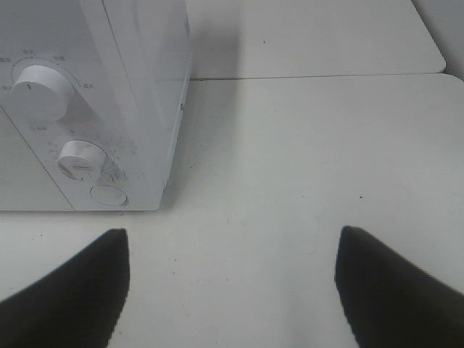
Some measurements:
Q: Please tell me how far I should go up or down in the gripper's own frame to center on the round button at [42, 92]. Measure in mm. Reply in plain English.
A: Looks like 27 mm up.
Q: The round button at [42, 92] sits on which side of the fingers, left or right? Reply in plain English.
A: Confirmed: left.
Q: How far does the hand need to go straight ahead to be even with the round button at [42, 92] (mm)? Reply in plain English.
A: That'd be 150 mm.
